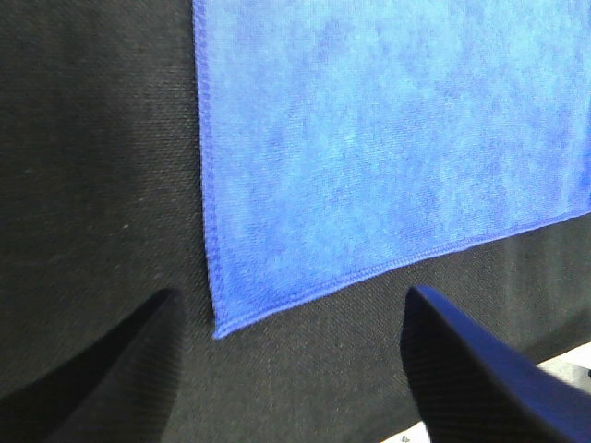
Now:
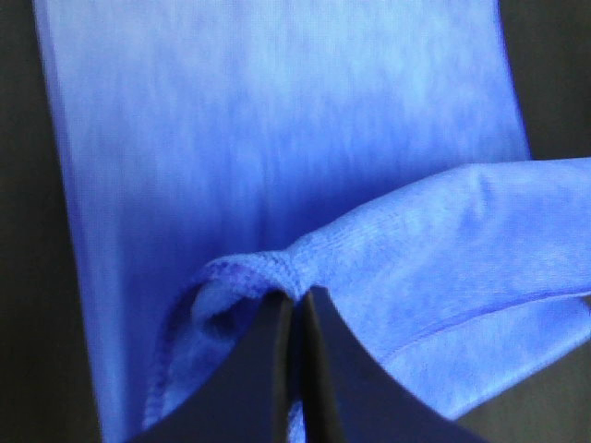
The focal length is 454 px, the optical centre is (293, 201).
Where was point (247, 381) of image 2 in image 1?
on the gripper
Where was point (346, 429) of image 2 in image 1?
on the gripper
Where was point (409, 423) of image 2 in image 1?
on the gripper
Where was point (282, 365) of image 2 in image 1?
on the gripper
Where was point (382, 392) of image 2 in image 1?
on the gripper
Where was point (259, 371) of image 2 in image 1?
on the gripper
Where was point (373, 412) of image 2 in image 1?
on the gripper
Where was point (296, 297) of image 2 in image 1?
on the gripper
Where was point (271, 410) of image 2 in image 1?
on the gripper
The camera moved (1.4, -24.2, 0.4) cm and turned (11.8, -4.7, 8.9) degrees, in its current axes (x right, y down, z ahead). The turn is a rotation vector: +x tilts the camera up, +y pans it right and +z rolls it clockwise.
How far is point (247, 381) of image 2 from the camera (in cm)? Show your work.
Same point in image 1: it moves with the camera, so can't triangulate
Estimated depth ≈ 7.5 cm
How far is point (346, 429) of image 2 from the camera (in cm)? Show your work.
Same point in image 1: it moves with the camera, so can't triangulate
Estimated depth ≈ 6.1 cm
